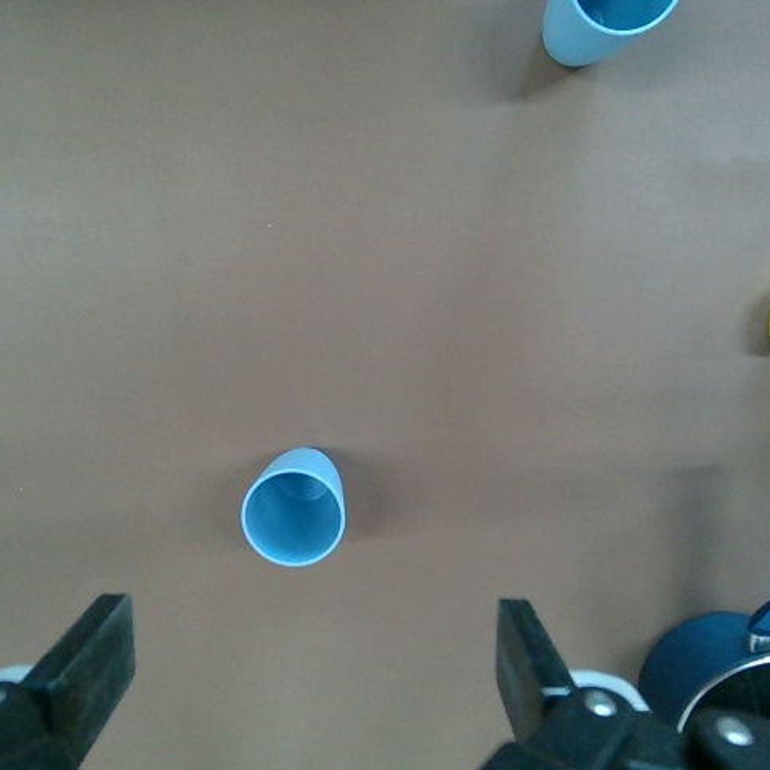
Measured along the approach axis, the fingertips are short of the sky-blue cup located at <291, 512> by 37.1 centimetres.
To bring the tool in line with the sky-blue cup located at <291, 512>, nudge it left.
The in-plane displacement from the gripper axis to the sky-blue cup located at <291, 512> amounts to 4.7 centimetres to the left and 9.3 centimetres down.
